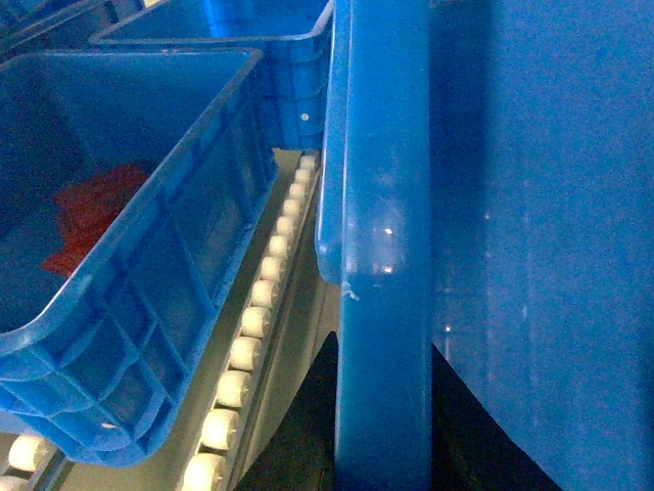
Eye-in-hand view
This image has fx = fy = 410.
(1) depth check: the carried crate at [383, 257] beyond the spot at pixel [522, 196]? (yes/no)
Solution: no
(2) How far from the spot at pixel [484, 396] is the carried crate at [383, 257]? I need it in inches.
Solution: 6.6 in
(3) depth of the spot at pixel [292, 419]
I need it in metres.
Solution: 0.070 m
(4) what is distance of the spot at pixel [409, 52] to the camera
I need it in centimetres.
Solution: 8.0 cm
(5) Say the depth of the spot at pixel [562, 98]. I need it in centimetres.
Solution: 23.8 cm
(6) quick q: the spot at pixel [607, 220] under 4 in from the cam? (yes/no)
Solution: no
